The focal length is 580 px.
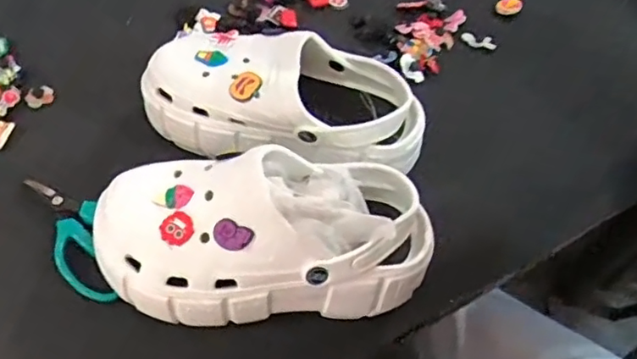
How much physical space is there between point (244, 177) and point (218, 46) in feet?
0.540

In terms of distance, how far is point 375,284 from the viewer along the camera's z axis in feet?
1.374

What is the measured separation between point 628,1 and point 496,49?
38.0 cm

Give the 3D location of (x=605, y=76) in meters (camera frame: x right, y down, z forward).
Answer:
(0.344, -0.124, 0.696)

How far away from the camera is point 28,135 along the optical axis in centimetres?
54.4

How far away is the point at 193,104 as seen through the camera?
496 mm

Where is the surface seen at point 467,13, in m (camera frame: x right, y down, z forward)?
(0.174, -0.194, 0.677)

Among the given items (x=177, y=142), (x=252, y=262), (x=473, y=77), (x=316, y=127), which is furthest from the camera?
(x=473, y=77)

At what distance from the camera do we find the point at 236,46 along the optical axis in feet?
1.665

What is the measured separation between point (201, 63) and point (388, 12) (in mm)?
266

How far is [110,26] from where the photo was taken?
64.7cm

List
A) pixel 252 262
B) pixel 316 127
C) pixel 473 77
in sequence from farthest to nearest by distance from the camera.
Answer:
pixel 473 77 > pixel 316 127 > pixel 252 262

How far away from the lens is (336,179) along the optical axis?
1.396 ft

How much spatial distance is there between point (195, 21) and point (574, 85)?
44.7 centimetres

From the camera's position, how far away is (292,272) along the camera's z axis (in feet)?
1.321

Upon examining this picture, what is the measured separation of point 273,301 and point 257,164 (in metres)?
0.101

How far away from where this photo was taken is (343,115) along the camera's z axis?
0.671m

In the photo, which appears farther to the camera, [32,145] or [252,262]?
[32,145]

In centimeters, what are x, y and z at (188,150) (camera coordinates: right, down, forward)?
(-12.0, -2.7, 53.6)

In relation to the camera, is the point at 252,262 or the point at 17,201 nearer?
the point at 252,262

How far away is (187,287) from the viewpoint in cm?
40.8

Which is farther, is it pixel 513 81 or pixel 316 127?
pixel 513 81

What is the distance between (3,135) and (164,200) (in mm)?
225
